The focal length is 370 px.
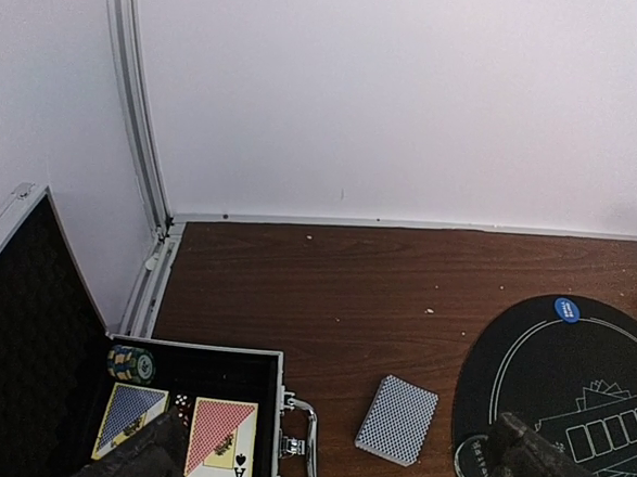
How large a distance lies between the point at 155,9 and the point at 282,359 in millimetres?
473

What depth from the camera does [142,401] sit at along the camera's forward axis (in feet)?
1.052

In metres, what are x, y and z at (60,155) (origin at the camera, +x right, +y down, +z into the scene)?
(-0.278, -0.091, 0.320)

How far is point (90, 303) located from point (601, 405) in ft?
2.072

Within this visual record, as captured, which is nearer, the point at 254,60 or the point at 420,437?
the point at 420,437

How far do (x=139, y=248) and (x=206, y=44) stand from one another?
0.328 meters

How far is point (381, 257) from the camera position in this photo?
1.786 feet

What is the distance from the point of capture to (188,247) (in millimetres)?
533

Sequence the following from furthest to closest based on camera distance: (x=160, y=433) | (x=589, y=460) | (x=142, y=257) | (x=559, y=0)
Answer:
(x=142, y=257) > (x=559, y=0) > (x=589, y=460) > (x=160, y=433)

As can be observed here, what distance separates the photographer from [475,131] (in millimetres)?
519

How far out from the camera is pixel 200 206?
603 millimetres

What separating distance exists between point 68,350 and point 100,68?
335 mm

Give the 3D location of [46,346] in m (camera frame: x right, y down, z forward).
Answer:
(-0.245, 0.094, 0.255)

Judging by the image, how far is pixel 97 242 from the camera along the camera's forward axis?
0.411 m

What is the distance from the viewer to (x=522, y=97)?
47.6cm

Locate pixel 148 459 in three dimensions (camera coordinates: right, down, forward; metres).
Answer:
(-0.044, 0.056, 0.074)

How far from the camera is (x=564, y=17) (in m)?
0.387

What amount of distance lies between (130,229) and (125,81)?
220mm

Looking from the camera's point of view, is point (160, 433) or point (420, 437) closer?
point (160, 433)

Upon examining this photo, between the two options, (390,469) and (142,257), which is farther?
(142,257)

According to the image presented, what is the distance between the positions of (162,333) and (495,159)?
56.4 cm

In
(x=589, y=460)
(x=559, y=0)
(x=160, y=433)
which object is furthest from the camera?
(x=559, y=0)

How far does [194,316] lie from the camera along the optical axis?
440 mm
